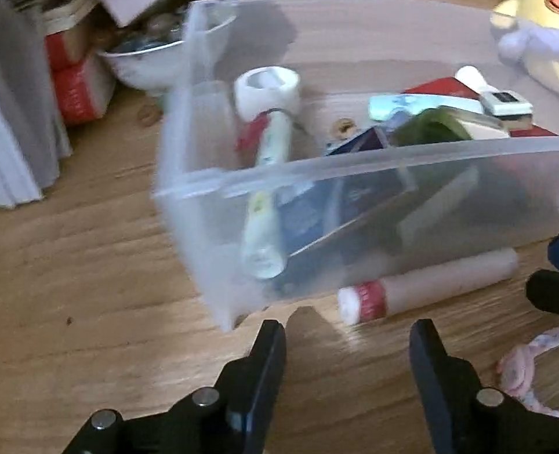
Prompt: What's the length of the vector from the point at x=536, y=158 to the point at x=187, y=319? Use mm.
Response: approx. 144 mm

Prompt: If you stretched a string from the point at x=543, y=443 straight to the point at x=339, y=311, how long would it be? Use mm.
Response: approx. 95 mm

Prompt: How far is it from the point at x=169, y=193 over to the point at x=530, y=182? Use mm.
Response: approx. 117 mm

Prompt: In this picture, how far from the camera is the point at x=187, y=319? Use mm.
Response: approx. 141 mm

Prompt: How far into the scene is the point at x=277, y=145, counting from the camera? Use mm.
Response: approx. 168 mm

